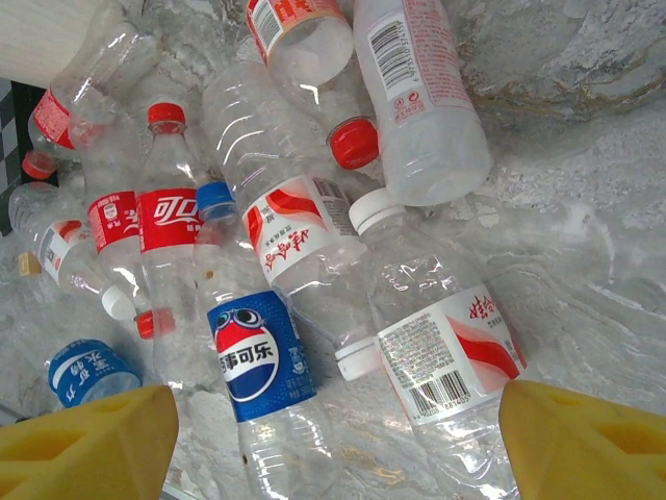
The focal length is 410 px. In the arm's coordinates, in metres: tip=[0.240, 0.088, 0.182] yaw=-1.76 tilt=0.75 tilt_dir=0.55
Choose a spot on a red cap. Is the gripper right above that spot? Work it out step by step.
Red cap: pixel (355, 143)
Where the gripper would land: (464, 344)
Offset right in the image ≈ -0.063 m
Offset up in the image ≈ 0.111 m
Image right, in the arm's axes = (cos(yaw), sin(yaw)) = (cos(-1.76), sin(-1.76)) = (-0.188, -0.982)
Image up, in the arm's axes = (-sin(yaw), cos(yaw)) = (0.982, -0.188)
Move = offset right × image right + offset up × image up = -0.063 × (-0.188, -0.982) + 0.111 × (0.982, -0.188) = (0.121, 0.041) m
Goal = tip + move = (0.240, 0.088) + (0.121, 0.041) = (0.361, 0.129) m
Length of the move = √(0.121² + 0.041²) = 0.128 m
Lined up (within 0.02 m)? 0.128 ≥ 0.02, so no
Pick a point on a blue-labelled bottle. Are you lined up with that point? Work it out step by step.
Blue-labelled bottle: pixel (287, 442)
Where the gripper would land: (464, 344)
Offset right in the image ≈ -0.120 m
Offset up in the image ≈ -0.071 m
Image right, in the arm's axes = (cos(yaw), sin(yaw)) = (cos(-1.76), sin(-1.76)) = (-0.188, -0.982)
Image up, in the arm's axes = (-sin(yaw), cos(yaw)) = (0.982, -0.188)
Move = offset right × image right + offset up × image up = -0.120 × (-0.188, -0.982) + (-0.071) × (0.982, -0.188) = (-0.047, 0.131) m
Goal = tip + move = (0.240, 0.088) + (-0.047, 0.131) = (0.193, 0.219) m
Length of the move = √((-0.047)² + 0.131²) = 0.139 m
Lined up (within 0.02 m)? 0.139 ≥ 0.02, so no
